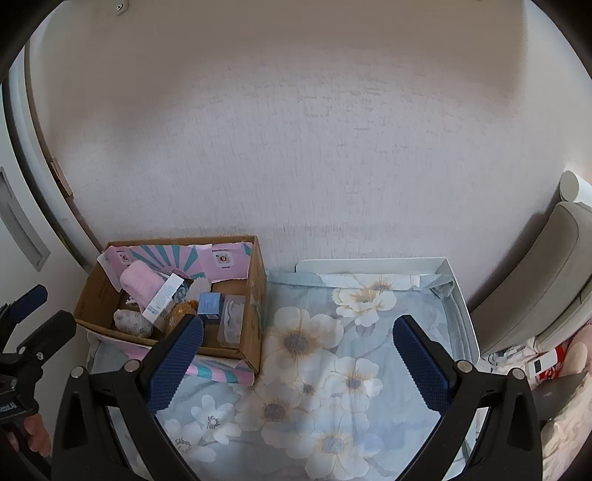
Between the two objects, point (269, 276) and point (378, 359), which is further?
point (269, 276)

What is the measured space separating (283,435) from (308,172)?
31.3cm

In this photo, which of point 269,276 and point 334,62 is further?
point 269,276

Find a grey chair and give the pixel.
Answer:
(548,277)

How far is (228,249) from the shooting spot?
305 millimetres

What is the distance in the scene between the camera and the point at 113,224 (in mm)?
309

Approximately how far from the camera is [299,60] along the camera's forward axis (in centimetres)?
15.6

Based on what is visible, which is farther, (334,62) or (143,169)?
(143,169)

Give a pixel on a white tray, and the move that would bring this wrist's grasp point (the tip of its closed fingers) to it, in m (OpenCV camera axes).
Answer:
(459, 296), offset (0.246, 0.037, 0.148)

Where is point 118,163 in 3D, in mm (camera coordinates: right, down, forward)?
(-249, -118, 230)

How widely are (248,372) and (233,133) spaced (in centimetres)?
27.5

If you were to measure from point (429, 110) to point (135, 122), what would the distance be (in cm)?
33.2

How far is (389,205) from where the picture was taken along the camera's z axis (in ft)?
0.878

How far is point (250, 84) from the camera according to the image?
174 millimetres

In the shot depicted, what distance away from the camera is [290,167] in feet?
0.792

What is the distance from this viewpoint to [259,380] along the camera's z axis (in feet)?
0.845

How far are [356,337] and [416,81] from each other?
31.8 centimetres

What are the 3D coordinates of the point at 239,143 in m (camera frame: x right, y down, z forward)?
(-0.062, -0.113, 0.221)

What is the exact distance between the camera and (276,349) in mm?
287

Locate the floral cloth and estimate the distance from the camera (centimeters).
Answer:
(352, 370), 25.9 centimeters
